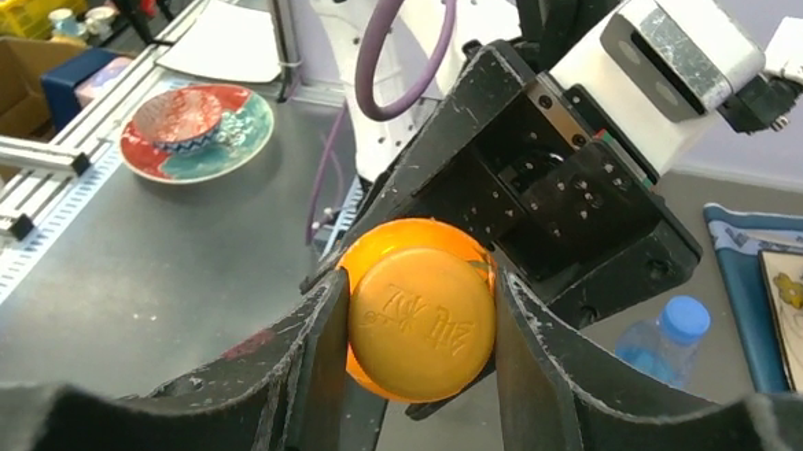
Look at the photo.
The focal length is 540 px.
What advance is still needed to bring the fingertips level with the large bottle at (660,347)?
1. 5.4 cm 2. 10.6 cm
2
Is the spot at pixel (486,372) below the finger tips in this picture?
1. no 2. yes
2
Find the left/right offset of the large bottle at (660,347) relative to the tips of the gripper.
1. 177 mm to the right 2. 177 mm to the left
1
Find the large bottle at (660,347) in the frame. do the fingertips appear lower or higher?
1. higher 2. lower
1
